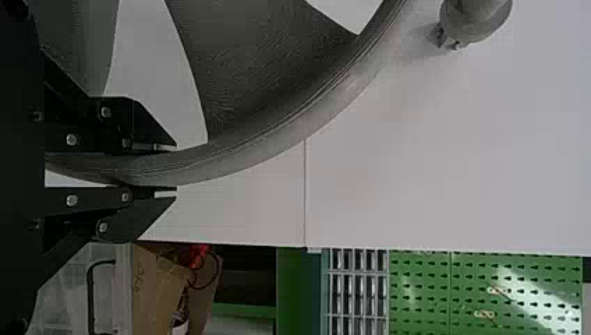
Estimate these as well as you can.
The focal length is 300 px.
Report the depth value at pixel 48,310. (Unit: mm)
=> 809 mm.
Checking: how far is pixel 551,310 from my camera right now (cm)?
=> 117.0 cm.
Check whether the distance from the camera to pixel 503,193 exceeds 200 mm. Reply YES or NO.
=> YES.
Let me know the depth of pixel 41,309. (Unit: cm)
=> 81.1 cm.
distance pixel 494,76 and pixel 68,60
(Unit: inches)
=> 17.8 in.
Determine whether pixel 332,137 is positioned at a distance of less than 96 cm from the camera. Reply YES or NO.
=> YES.
